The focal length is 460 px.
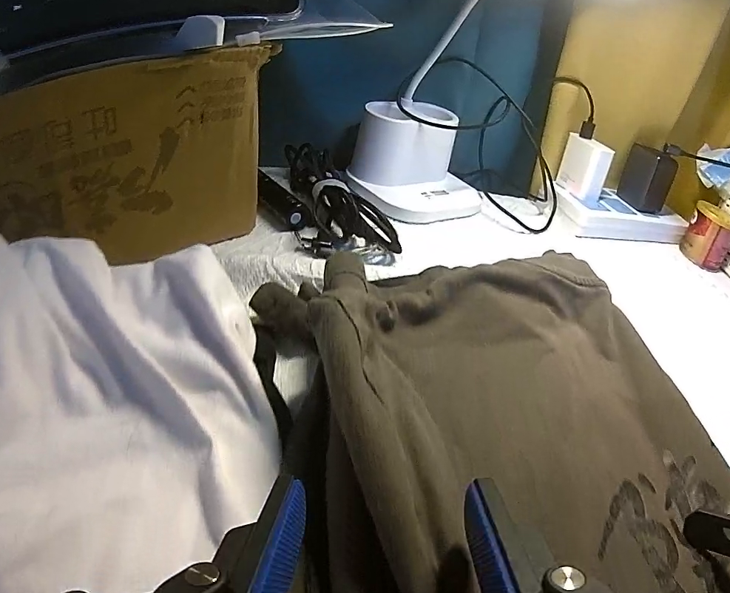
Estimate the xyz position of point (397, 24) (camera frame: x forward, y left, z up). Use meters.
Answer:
(0.321, -0.023, 0.222)

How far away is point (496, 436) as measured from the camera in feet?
0.593

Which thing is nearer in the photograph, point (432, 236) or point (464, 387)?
point (464, 387)

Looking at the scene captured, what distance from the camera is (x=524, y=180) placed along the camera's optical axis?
0.439m

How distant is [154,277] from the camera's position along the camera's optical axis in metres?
0.194

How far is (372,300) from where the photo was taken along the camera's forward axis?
217 millimetres

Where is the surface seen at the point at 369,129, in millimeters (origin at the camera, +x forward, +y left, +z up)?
(353, -3, 136)

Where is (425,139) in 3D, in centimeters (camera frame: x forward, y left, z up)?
(35.9, -4.8, 13.1)

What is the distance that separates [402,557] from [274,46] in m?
0.260

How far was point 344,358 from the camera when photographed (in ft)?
0.508

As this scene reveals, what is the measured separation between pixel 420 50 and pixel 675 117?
0.908 feet

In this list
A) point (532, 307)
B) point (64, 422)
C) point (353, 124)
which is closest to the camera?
point (64, 422)

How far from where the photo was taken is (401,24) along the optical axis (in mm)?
322

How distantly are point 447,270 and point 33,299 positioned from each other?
0.213m

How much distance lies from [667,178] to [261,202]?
395 mm

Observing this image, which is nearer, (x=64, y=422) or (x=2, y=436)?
(x=2, y=436)

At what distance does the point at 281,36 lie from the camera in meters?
0.221

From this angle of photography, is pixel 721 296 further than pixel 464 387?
Yes

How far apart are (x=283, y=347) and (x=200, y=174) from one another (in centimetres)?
11.9

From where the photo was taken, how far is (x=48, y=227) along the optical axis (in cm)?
20.6

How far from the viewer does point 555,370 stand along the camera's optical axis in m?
0.217

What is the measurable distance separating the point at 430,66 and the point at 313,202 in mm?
157

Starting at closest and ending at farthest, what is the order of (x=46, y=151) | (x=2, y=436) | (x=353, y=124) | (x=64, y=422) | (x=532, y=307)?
(x=2, y=436)
(x=64, y=422)
(x=46, y=151)
(x=532, y=307)
(x=353, y=124)
